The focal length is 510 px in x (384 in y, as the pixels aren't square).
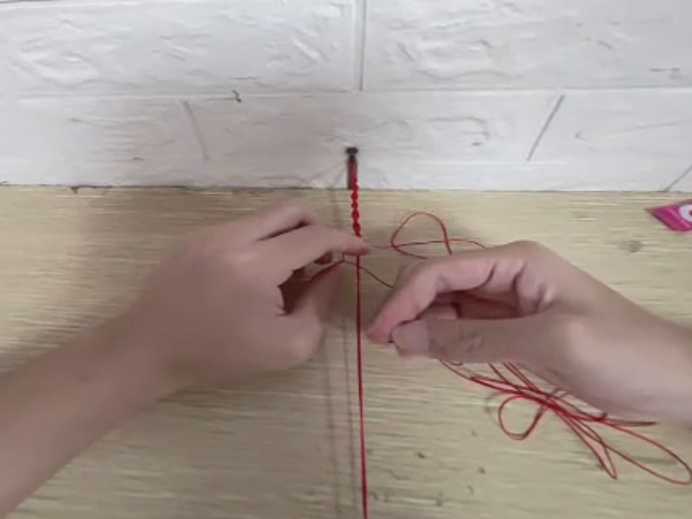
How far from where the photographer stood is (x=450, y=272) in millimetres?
251

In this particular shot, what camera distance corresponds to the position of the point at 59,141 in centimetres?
29.7

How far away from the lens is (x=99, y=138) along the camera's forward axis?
0.293m

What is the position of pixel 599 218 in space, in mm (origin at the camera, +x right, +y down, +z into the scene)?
(157, -37, 348)

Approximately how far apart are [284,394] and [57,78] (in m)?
0.246

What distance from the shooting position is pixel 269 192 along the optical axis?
13.98 inches

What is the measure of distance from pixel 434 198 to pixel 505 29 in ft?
0.539

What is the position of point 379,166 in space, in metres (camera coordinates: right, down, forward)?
(0.023, -0.078, 0.327)

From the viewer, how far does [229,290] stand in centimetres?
23.5

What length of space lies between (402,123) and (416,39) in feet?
0.242

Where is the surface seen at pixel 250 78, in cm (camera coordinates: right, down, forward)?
(-4.7, -11.9, 23.6)

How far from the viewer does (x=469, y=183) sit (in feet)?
1.139

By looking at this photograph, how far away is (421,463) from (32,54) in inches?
12.33

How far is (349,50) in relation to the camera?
0.219 m

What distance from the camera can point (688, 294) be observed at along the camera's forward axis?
0.329 metres

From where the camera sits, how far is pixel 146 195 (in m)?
0.352
